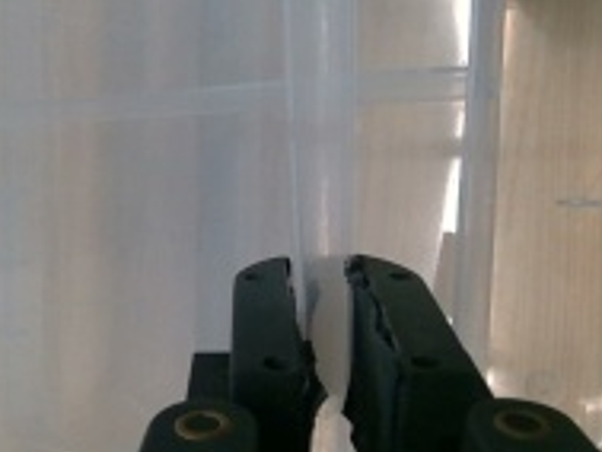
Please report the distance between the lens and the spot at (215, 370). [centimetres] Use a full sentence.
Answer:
The estimated depth of the spot at (215, 370) from the camera is 9.1 cm.
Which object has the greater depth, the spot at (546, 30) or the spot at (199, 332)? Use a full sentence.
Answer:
Between the spot at (546, 30) and the spot at (199, 332), the object deeper in the scene is the spot at (546, 30).
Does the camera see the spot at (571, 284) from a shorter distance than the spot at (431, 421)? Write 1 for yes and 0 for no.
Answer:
0
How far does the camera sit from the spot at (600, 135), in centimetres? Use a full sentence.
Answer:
The spot at (600, 135) has a depth from the camera of 23.6 cm.
